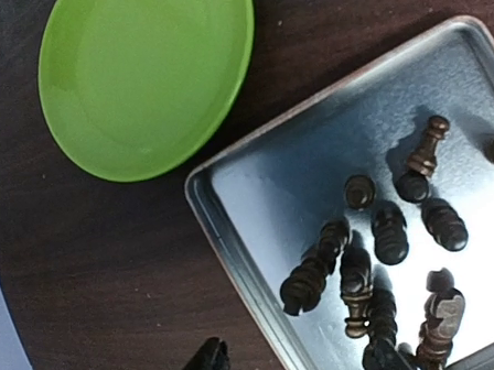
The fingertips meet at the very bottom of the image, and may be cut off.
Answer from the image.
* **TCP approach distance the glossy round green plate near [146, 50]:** 0.142 m
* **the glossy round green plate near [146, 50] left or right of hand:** left
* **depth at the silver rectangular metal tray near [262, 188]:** 0.187 m
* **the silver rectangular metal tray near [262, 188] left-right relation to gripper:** left
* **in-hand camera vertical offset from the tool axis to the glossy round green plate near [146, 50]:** up by 0.066 m
